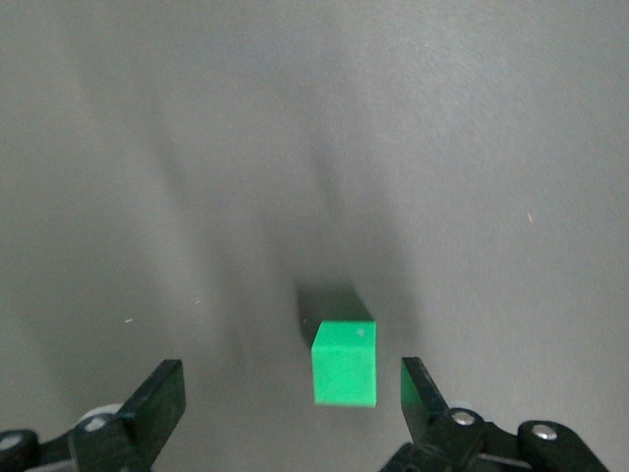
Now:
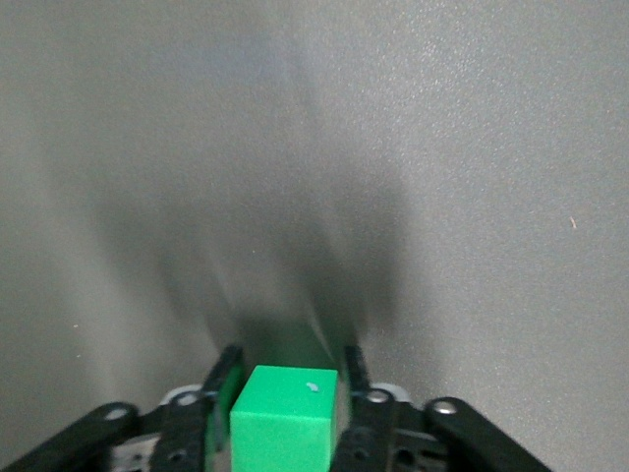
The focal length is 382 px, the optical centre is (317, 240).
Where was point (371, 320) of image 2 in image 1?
[398, 289]
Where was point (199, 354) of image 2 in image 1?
[284, 318]
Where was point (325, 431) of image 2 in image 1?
[372, 357]
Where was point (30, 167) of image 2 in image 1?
[168, 202]
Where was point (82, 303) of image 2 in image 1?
[205, 288]
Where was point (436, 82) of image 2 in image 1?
[433, 133]
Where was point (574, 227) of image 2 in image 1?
[529, 222]
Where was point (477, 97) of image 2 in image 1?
[460, 142]
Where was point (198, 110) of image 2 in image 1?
[277, 159]
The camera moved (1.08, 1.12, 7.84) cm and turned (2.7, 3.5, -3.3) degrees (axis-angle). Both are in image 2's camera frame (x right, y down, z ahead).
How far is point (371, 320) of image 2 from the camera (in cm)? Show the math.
In image 1: (398, 289)
Lens distortion: small
Corrected for the turn = (398, 289) rotated by (-2.7, -3.5, 3.3) degrees = (371, 311)
Parallax in y = 311 - 320 = -9 px, too small to triangulate
Depth: about 14.9 cm
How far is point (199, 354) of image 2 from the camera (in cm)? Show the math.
In image 1: (284, 318)
Lens distortion: small
Corrected for the turn = (284, 318) rotated by (-2.7, -3.5, 3.3) degrees = (255, 335)
Parallax in x = 255 - 199 = 56 px
Pixels from centre = 255 - 317 = -62 px
Depth = (focal length * move right - pixels from centre * move ahead) / parallax = (382 * 1.08 - (-62) * 7.84) / 56 = (412.56 - (-486.08)) / 56 = 898.64 / 56 = 16.0 cm
